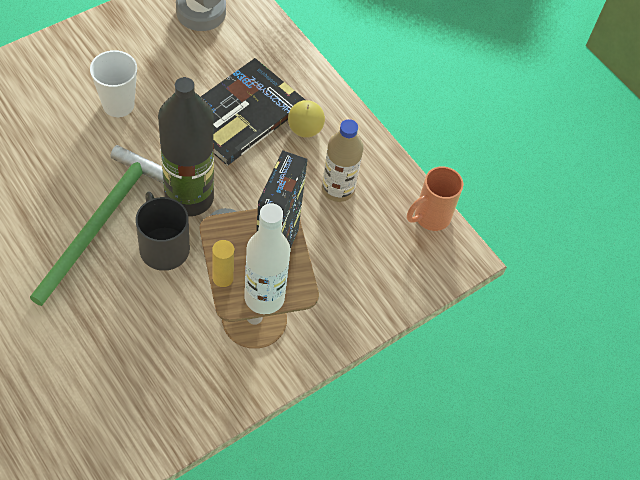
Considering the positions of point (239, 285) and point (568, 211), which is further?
point (568, 211)

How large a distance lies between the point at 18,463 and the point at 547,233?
163.6 cm

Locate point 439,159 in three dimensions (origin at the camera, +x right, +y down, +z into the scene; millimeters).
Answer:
(330, -222, 2869)

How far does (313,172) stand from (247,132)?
0.143 meters

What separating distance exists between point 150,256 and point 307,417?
0.847 metres

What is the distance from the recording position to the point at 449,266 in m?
1.830

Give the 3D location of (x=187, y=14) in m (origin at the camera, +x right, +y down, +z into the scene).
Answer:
(-0.259, -0.441, 2.032)

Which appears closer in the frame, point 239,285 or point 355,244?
point 239,285

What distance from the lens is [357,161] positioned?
1.786 m

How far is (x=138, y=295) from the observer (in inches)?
68.87

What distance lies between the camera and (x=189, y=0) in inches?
79.62

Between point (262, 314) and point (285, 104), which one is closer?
point (262, 314)

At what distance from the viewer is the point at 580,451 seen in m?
2.465

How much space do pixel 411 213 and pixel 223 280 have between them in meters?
0.420

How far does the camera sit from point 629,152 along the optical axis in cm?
293.7

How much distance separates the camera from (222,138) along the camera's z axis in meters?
1.906

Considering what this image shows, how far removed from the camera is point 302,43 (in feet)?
6.773
